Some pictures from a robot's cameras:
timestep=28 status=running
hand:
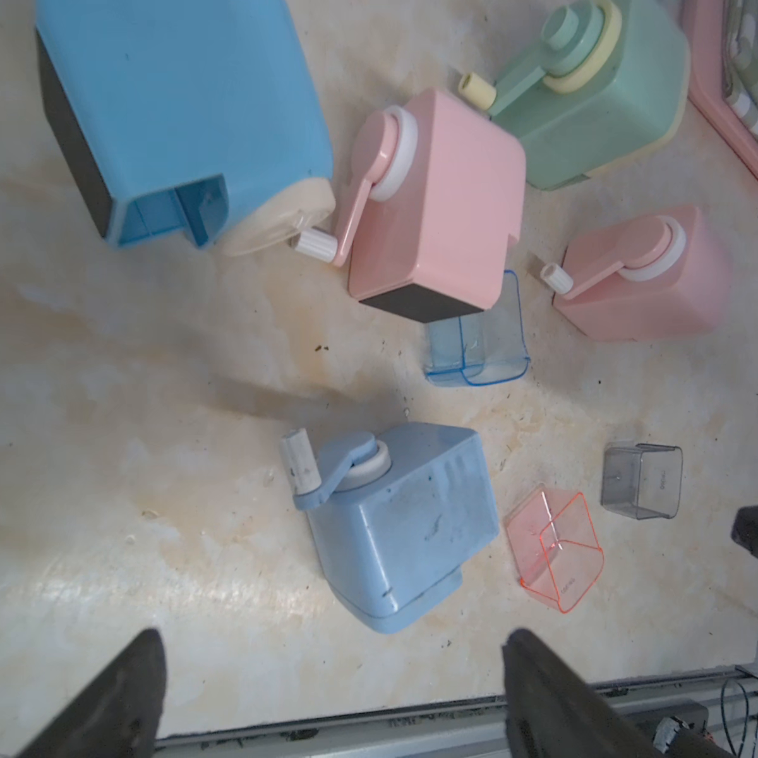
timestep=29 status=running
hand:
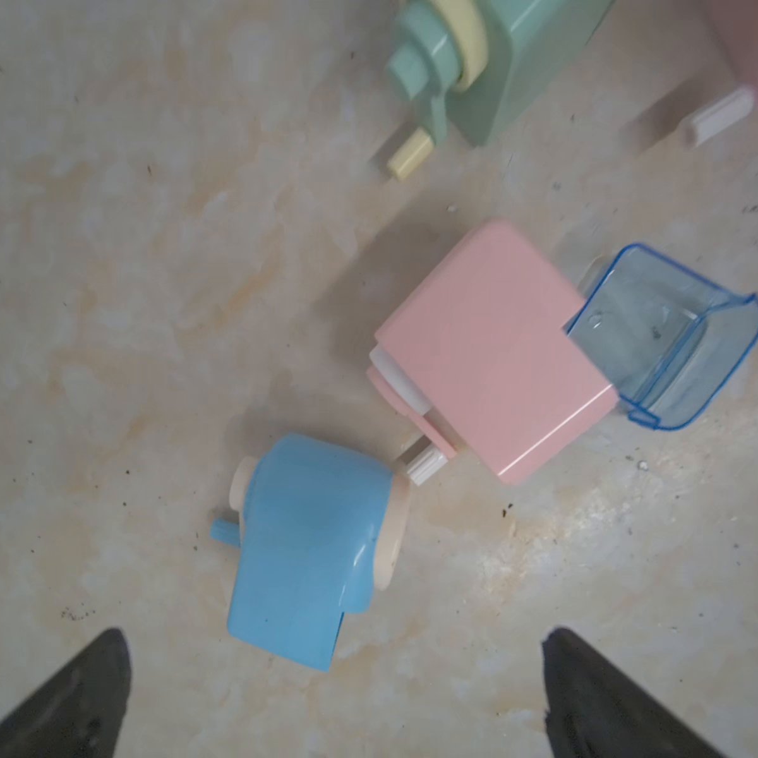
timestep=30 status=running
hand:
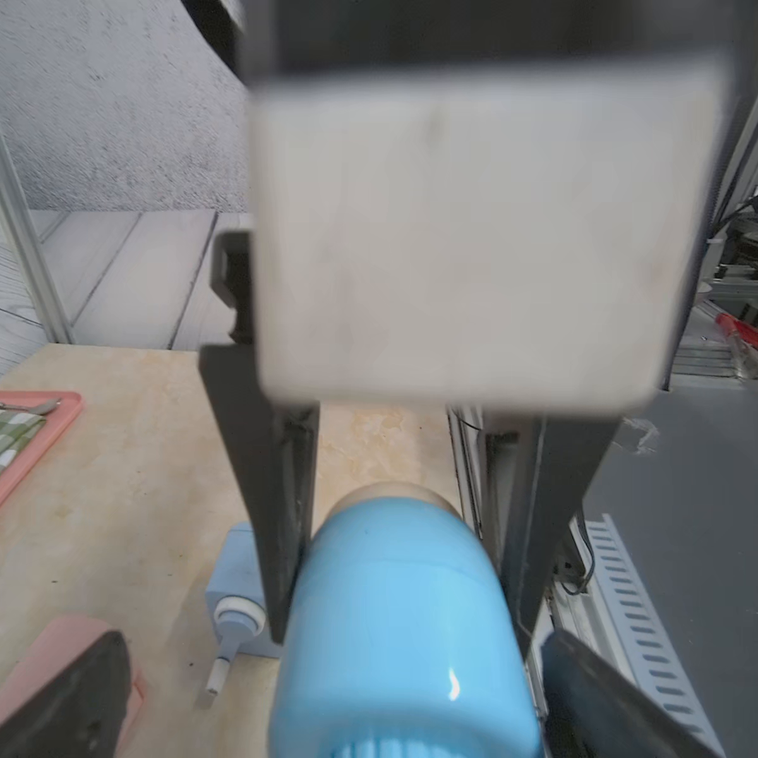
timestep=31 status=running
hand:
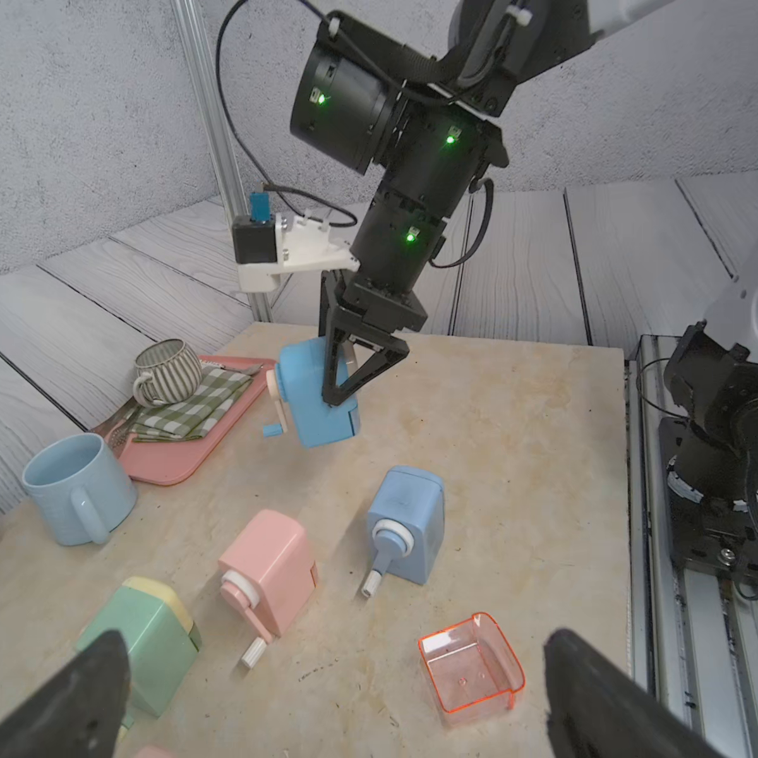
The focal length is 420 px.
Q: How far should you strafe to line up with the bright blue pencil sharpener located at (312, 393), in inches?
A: 0.3 inches to the left
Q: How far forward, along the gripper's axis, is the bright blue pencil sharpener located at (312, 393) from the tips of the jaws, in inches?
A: 10.3 inches
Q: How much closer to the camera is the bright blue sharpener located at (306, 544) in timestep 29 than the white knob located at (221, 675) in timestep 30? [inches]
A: 5.0 inches
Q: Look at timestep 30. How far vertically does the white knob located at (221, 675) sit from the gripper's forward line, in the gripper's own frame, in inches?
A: 8.2 inches down
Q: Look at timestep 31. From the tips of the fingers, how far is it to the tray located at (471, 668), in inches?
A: 11.1 inches
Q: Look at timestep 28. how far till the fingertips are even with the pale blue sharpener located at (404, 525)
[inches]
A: 2.7 inches
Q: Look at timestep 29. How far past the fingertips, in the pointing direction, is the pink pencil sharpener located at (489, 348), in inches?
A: 3.1 inches
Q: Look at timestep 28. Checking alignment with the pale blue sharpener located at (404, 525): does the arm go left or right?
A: Right
